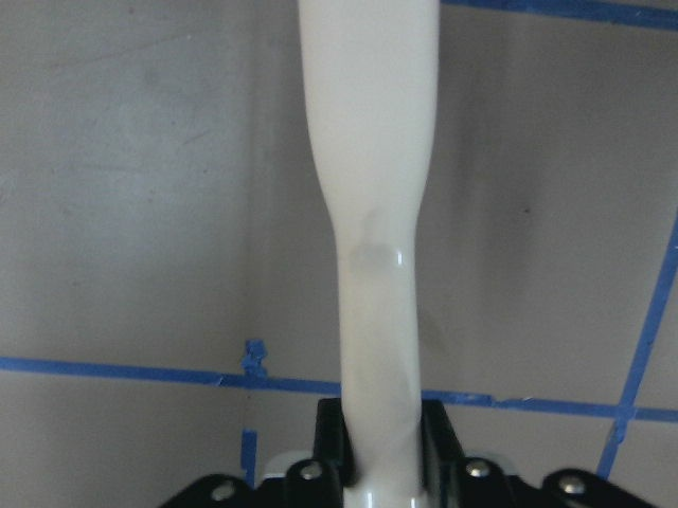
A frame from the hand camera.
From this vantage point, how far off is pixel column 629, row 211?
28.2 cm.
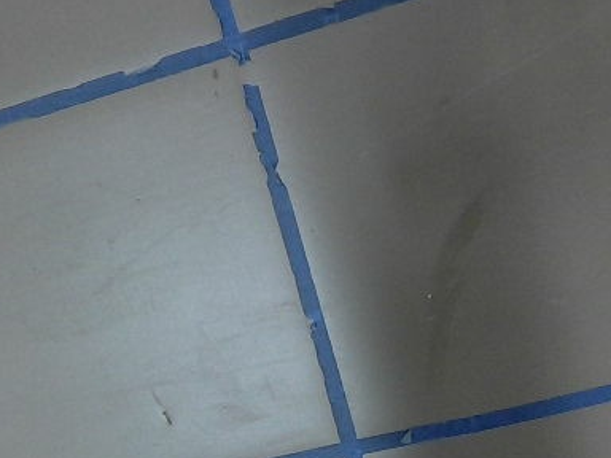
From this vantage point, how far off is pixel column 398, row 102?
40.0 cm.
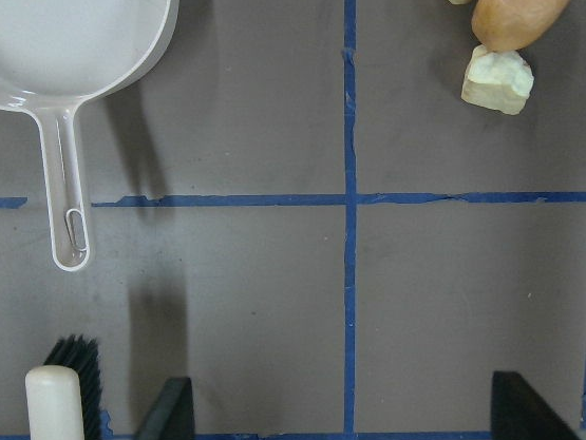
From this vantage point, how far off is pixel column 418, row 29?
42.9 cm.
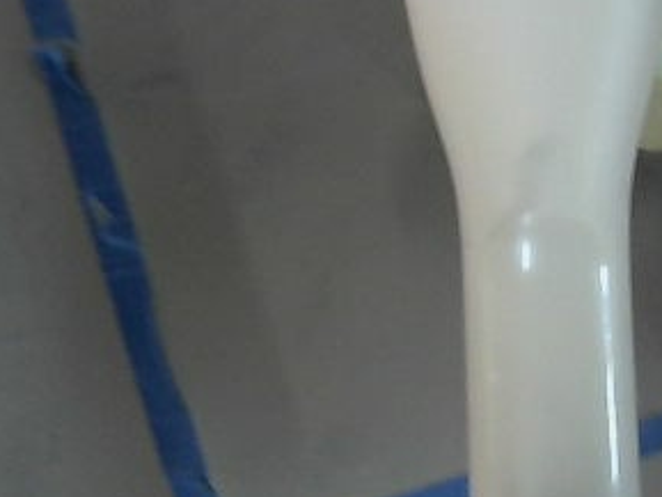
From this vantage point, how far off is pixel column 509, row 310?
13.8 cm.
